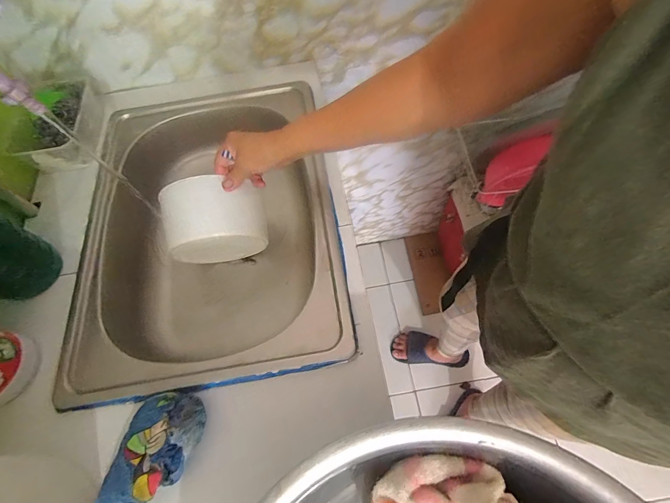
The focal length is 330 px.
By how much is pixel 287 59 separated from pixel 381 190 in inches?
20.77

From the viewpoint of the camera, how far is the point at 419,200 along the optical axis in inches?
46.52

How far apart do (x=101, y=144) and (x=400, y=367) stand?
1056mm

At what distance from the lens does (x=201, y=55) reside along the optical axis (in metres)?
0.617

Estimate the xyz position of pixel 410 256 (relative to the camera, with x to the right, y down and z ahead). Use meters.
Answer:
(0.307, 0.020, 1.349)

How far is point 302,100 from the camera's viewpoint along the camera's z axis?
0.625 metres

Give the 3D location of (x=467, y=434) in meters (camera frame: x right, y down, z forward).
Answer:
(0.104, 0.143, 0.260)

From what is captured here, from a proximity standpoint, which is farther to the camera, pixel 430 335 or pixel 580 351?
pixel 430 335

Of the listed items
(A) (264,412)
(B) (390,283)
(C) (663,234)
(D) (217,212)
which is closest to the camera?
(C) (663,234)

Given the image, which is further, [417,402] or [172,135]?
[417,402]

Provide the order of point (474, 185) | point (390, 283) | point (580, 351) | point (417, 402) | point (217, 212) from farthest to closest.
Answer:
point (390, 283), point (417, 402), point (474, 185), point (217, 212), point (580, 351)

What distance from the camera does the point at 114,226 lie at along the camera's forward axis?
0.554 metres

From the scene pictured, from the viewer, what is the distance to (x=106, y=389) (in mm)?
409

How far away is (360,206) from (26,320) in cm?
89.7

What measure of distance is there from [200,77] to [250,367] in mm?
563

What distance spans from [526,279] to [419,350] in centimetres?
95.3

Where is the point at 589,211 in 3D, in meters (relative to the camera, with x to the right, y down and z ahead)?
(0.150, -0.024, 0.197)

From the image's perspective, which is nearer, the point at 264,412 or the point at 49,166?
the point at 264,412

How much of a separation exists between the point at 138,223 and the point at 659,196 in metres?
0.654

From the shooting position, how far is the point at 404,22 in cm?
63.4

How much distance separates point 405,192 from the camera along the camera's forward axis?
3.683 ft

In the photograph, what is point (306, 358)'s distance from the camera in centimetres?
41.0

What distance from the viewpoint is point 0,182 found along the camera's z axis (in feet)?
1.677
